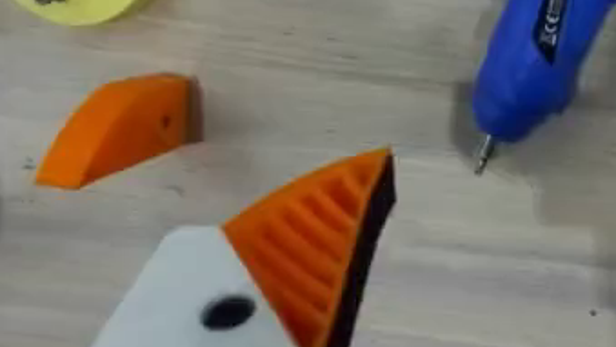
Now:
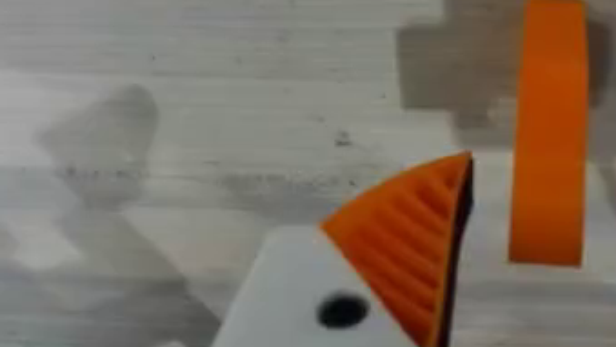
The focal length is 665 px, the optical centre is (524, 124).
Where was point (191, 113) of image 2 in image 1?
out of view
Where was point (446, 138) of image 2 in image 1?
hidden
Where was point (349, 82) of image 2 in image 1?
[40, 121]
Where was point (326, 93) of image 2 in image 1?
[23, 127]
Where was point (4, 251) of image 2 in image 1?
out of view
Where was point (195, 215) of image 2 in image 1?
out of view
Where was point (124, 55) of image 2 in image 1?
out of view
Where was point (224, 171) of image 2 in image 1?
out of view
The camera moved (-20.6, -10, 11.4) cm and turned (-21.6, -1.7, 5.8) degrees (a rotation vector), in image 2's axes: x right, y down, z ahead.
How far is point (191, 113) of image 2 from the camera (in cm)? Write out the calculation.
Match in image 1: out of view, so can't triangulate
Depth by eye ~ 25.7 cm
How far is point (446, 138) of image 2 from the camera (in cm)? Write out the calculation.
Match in image 1: hidden, so can't triangulate
Depth by eye ~ 26.7 cm
